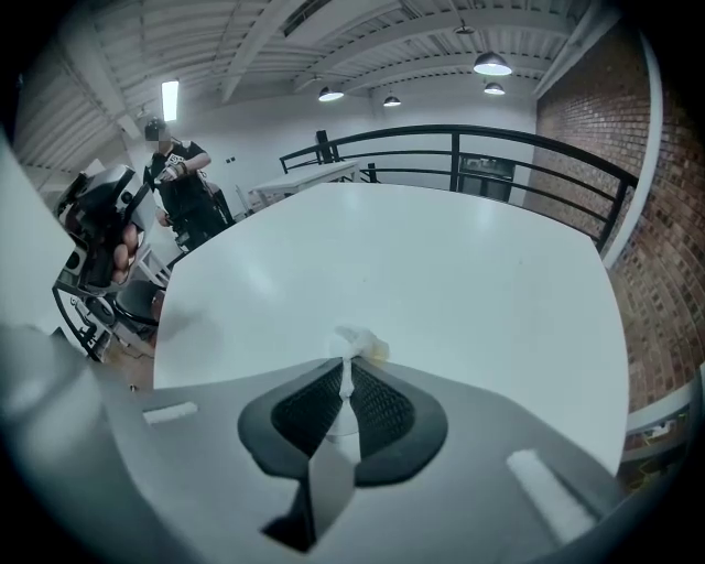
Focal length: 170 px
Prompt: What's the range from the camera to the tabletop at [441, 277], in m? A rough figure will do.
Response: 0.15 m.

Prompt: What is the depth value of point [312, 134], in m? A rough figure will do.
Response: 3.47 m.

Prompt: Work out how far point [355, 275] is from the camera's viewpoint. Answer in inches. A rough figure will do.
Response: 7 in.

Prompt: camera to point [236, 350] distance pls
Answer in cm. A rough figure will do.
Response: 12 cm.

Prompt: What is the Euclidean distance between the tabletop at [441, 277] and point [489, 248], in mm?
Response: 84 mm.

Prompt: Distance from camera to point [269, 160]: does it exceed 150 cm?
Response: Yes.

